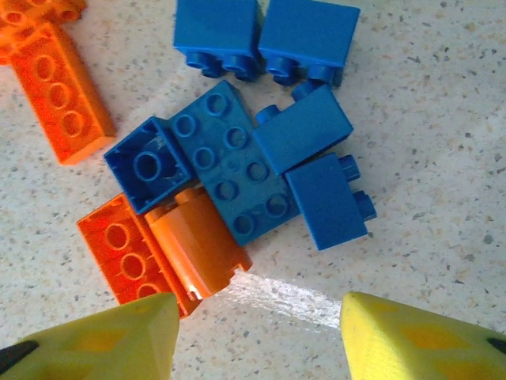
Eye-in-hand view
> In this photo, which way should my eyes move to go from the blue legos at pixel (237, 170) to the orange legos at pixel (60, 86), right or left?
Left.
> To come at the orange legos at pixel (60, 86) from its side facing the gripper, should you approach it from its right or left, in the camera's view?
Right.
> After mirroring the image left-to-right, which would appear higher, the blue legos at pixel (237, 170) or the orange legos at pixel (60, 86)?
The orange legos.
